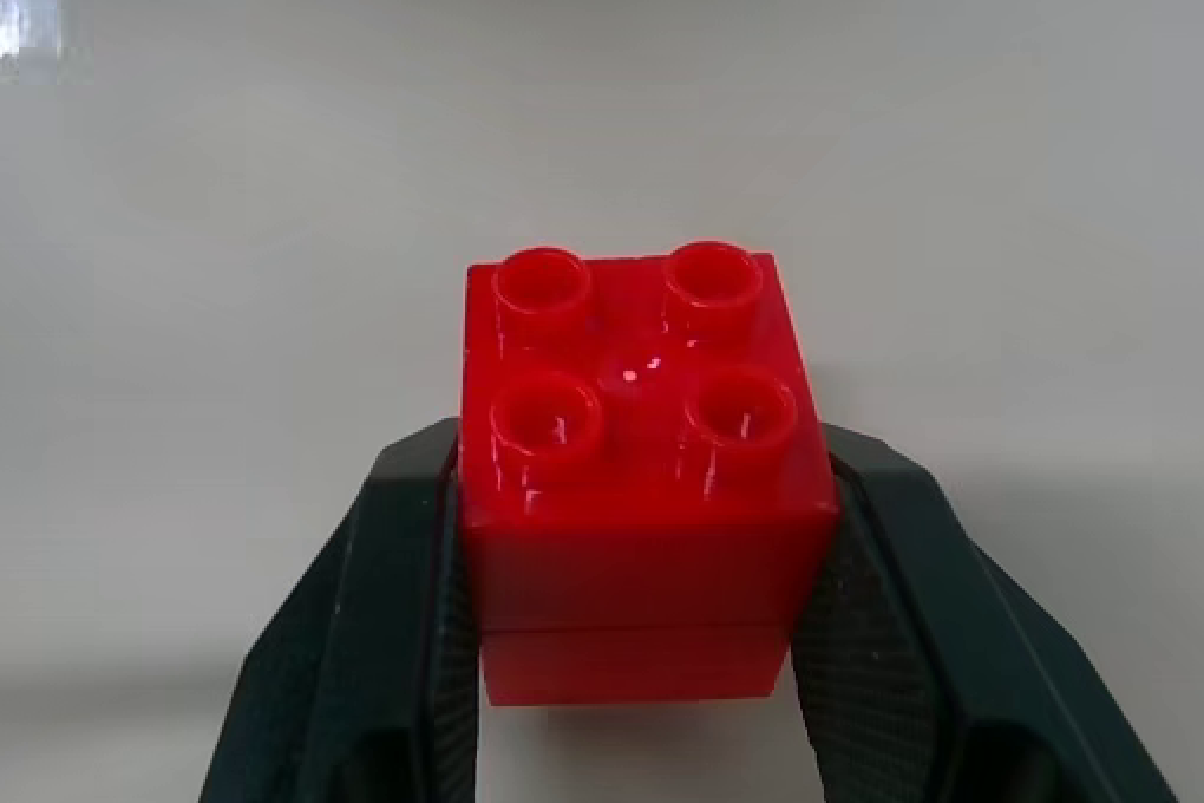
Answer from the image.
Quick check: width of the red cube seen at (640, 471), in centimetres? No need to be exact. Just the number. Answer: 3
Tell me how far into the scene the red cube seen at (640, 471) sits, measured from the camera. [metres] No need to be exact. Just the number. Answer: 0.07
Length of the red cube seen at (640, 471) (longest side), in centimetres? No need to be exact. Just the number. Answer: 4
